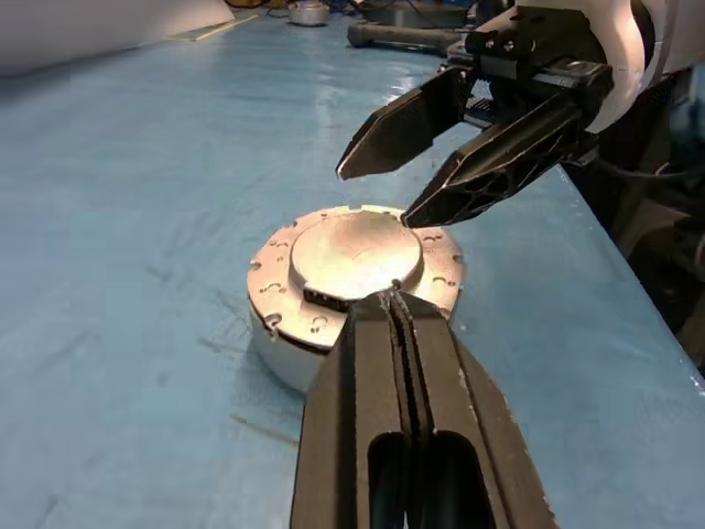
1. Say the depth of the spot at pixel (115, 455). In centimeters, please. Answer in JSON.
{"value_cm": 15.8}
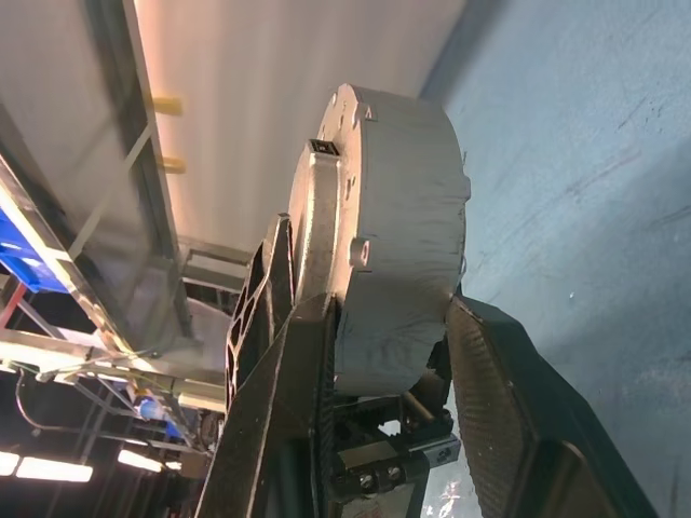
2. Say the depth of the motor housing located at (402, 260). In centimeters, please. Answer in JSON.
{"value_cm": 8.8}
